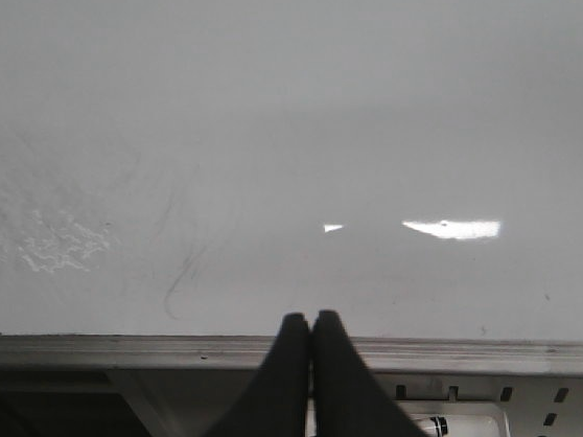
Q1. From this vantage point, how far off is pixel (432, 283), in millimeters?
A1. Around 281 mm.

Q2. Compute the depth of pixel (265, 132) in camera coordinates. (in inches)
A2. That's 11.5 in.

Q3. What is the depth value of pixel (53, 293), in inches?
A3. Around 12.8 in.

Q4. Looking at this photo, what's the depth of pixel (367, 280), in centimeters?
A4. Maybe 28.7 cm.

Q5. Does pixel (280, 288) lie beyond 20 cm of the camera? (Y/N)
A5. Y

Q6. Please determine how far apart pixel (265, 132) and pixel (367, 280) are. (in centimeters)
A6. About 10.2 cm, straight-line.

